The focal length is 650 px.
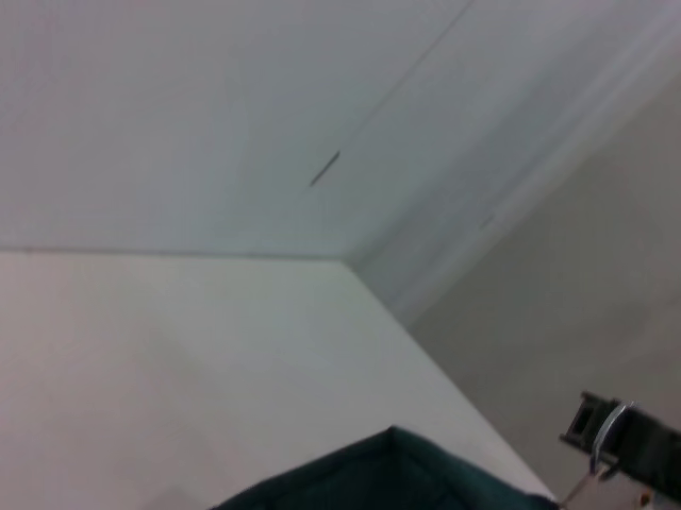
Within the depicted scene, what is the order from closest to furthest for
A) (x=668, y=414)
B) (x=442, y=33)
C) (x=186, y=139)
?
(x=186, y=139) < (x=442, y=33) < (x=668, y=414)

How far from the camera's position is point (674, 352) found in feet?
5.018

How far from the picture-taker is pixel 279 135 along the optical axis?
0.505 m

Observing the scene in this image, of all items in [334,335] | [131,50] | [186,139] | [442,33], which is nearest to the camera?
[131,50]

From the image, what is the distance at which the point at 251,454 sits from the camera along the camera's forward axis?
0.423 metres

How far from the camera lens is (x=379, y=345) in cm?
72.9

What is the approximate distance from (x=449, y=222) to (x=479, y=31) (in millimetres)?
520

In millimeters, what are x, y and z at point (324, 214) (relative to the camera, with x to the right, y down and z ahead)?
(-10, -47, 694)

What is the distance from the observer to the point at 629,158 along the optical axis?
1.536m

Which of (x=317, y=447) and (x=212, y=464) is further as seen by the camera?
(x=317, y=447)

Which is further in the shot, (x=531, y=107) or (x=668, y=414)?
(x=668, y=414)

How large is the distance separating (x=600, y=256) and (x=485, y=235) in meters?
0.343

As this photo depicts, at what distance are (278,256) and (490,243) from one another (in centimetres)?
94.7

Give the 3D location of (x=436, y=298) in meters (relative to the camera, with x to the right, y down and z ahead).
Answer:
(0.260, 0.101, 1.628)

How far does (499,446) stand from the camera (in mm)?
752

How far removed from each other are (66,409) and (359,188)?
42.8 centimetres

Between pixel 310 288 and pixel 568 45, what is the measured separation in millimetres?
436

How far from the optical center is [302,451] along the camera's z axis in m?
0.467

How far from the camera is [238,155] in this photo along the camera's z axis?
1.610 ft

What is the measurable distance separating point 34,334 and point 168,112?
15.2 centimetres

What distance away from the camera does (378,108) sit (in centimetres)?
58.6

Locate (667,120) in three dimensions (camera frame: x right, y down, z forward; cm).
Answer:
(77.0, -31.7, 150.8)

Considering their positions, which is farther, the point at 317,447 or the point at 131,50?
the point at 317,447
